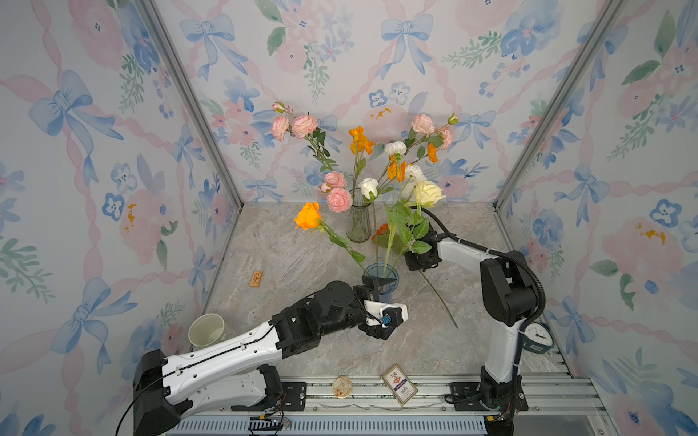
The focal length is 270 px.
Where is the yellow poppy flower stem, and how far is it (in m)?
(360, 144), 0.863 m
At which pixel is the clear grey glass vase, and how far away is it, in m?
(358, 225), 1.027 m
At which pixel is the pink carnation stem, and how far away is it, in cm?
(339, 199), 77.6 cm
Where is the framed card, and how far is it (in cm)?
(397, 380), 77.0 cm
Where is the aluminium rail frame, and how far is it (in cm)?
(441, 405), 74.6 cm
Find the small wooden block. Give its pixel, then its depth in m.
(256, 276), 0.987 m
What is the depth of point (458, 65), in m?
0.836
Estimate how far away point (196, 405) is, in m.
0.487
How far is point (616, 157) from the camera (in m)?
0.714
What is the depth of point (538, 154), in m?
1.012
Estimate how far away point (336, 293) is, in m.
0.501
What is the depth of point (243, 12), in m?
0.730
